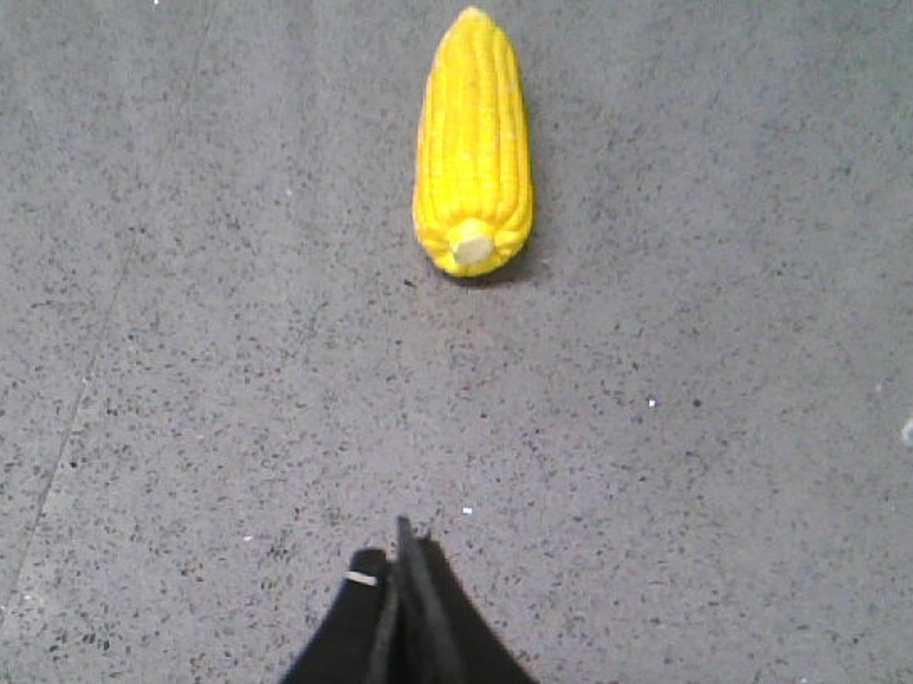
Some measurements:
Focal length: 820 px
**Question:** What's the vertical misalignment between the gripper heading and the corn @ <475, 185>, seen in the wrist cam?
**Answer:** 2.9cm up.

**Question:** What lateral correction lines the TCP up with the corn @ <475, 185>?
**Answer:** 3.1cm right, approximately.

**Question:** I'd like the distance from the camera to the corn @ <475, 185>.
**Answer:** The depth is 32.7cm.

